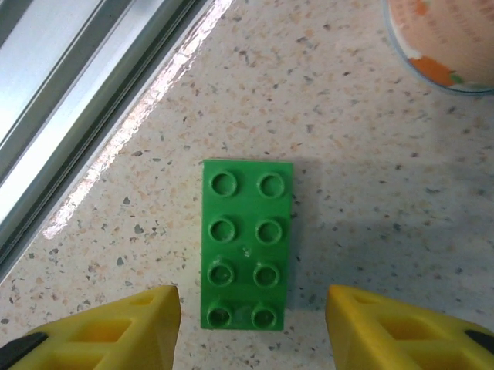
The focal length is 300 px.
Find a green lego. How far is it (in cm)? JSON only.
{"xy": [247, 243], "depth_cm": 10.7}
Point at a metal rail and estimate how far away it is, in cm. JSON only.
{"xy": [69, 85], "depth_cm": 11.6}
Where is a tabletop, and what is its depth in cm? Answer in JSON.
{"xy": [385, 193], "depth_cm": 12.4}
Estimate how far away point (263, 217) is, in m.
0.104
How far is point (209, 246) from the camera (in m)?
0.106
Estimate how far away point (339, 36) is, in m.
0.114
